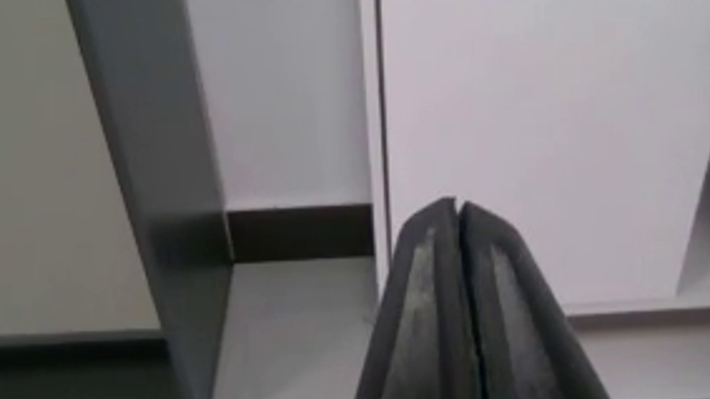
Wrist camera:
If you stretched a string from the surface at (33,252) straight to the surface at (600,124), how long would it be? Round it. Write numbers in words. thirteen inches
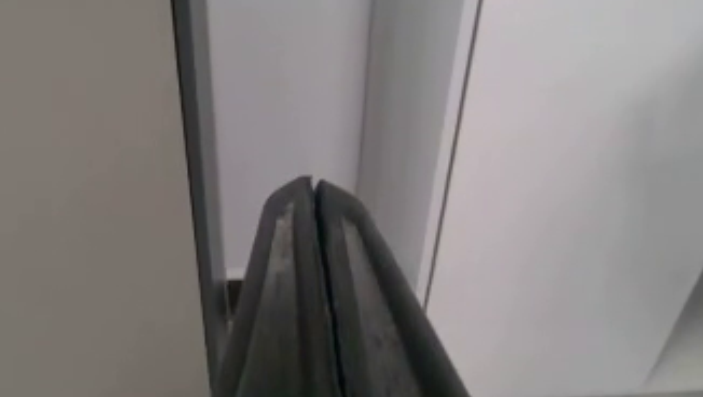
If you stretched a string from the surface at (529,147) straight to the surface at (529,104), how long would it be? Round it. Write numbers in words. one inch
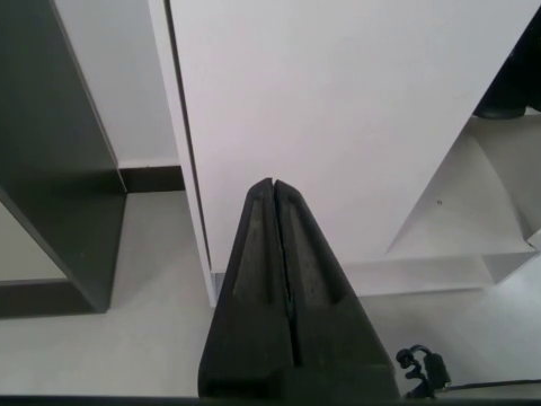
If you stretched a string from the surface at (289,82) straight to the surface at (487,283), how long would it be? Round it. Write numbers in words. seventeen inches
